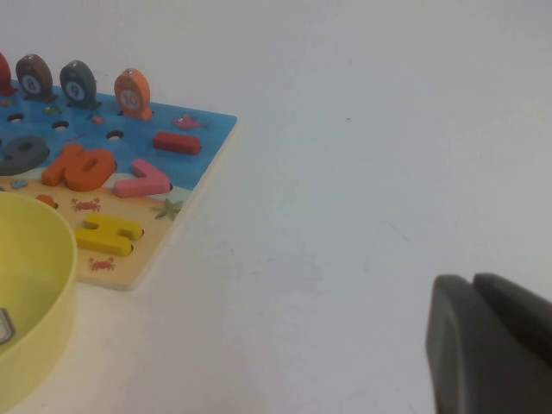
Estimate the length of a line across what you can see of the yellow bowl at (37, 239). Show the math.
Actual span ≈ 8.8 cm
Edges: (38, 201), (38, 383)
Span in pixels = 383 - 201 = 182 px
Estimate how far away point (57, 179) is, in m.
0.344
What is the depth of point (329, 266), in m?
0.297
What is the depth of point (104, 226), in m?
0.308
